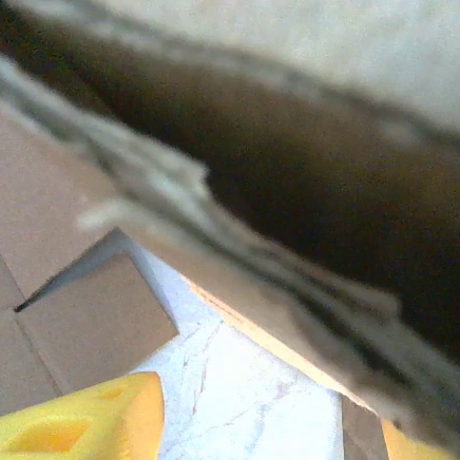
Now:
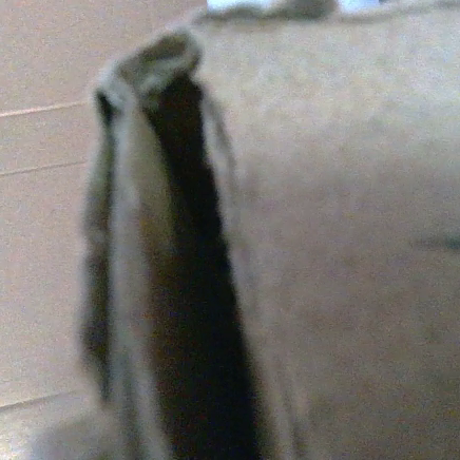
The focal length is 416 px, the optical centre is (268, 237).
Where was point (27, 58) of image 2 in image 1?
out of view
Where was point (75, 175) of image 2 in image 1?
out of view
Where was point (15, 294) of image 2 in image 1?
out of view
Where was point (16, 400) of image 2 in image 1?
out of view
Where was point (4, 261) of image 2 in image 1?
out of view
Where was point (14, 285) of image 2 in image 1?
out of view
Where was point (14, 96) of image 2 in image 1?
out of view
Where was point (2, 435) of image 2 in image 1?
out of view
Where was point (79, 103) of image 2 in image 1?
out of view
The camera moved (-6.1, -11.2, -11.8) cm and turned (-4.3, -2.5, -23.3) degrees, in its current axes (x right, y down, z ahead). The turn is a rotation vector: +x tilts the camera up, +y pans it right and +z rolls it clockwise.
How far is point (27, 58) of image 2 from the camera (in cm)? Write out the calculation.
Match in image 1: out of view, so can't triangulate
Depth ≈ 31.5 cm
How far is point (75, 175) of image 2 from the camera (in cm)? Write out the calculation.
Match in image 1: out of view, so can't triangulate
Depth ≈ 30.5 cm
